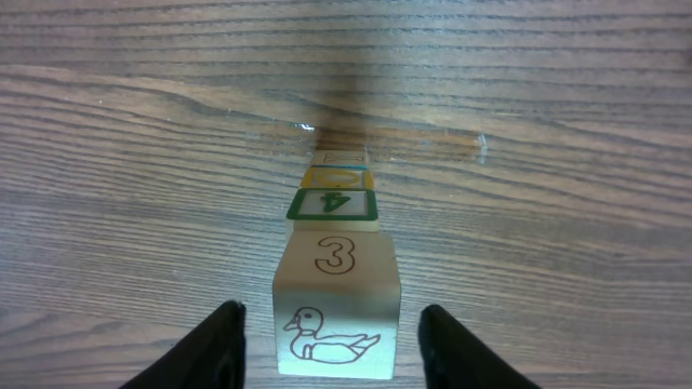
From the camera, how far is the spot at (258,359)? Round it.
25cm, roughly.
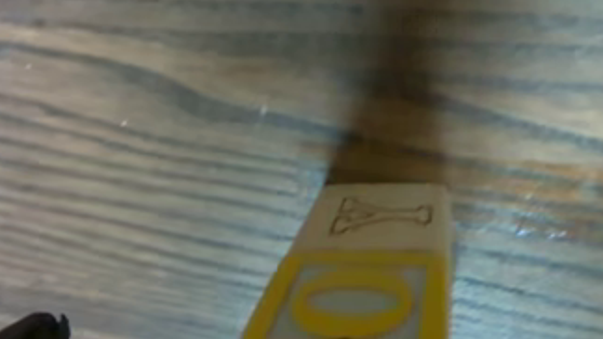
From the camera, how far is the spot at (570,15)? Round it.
12cm, roughly.
